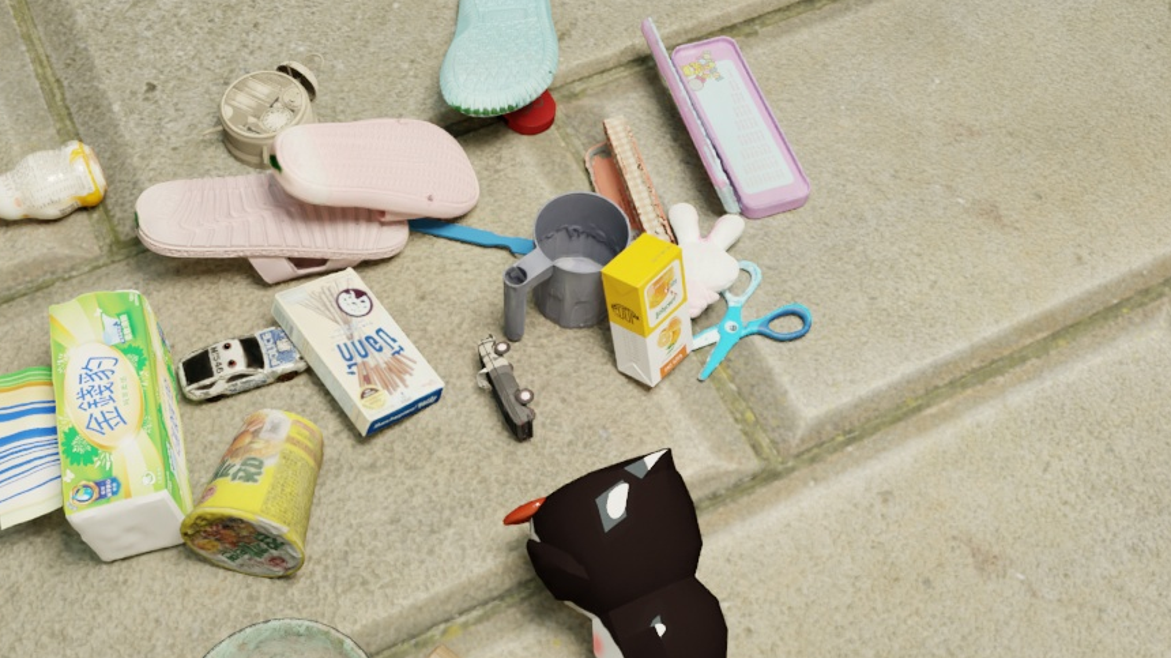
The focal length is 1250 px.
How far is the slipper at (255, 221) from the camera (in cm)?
112.9
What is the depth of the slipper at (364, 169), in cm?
112.5
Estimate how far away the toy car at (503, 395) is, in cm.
106.7
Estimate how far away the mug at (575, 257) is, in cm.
109.3
